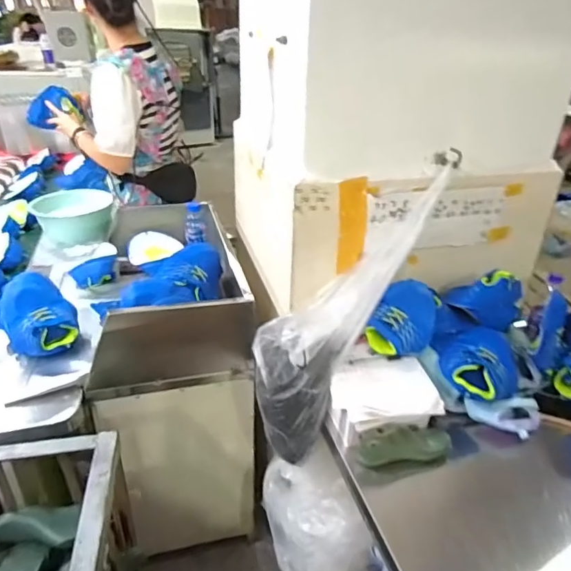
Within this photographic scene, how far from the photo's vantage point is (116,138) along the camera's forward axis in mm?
1519

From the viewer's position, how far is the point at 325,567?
1040 millimetres

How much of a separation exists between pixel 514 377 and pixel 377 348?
0.30 m

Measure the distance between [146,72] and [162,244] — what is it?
55.6 centimetres

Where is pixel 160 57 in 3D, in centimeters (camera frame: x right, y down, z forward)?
(-42.1, -77.1, 162.0)

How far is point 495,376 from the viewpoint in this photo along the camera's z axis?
3.203 ft

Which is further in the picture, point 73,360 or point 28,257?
point 28,257

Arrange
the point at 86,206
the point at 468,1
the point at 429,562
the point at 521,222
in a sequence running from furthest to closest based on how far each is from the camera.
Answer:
the point at 86,206
the point at 521,222
the point at 468,1
the point at 429,562

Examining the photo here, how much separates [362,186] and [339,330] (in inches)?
11.70

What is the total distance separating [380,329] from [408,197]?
0.948 ft

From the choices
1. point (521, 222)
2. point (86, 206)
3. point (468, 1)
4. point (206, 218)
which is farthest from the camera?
point (86, 206)

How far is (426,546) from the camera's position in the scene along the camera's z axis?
85.8 cm

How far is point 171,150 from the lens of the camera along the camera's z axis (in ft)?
5.88

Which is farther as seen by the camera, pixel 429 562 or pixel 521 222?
pixel 521 222

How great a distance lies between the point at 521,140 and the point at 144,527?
1443 millimetres

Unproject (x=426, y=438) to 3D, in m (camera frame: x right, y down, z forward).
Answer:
(0.268, 0.291, 0.906)

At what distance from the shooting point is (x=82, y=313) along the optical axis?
133.2 cm

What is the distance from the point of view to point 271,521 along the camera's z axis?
1170 millimetres

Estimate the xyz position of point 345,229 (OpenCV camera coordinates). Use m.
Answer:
(0.128, -0.119, 1.019)

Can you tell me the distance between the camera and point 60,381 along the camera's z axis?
113.3 cm

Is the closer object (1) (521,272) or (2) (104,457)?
(2) (104,457)

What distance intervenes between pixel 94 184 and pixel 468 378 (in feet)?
6.20

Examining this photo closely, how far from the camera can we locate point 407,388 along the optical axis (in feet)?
3.08
